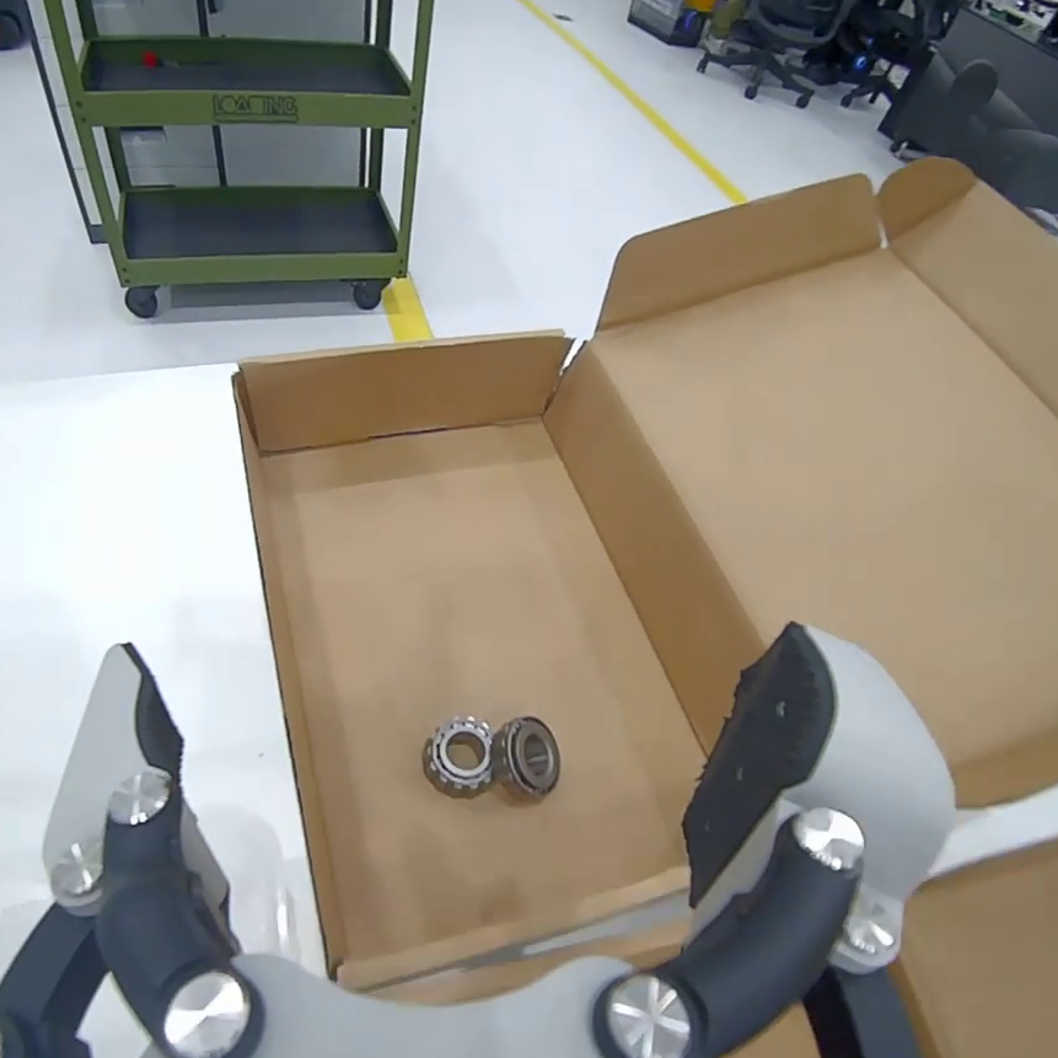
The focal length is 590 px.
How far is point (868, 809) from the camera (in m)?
0.076
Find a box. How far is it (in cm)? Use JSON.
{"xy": [886, 422], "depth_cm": 30.4}
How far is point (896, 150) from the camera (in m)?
2.493
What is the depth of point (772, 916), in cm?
6.8
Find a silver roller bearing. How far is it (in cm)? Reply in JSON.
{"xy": [455, 755], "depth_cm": 28.9}
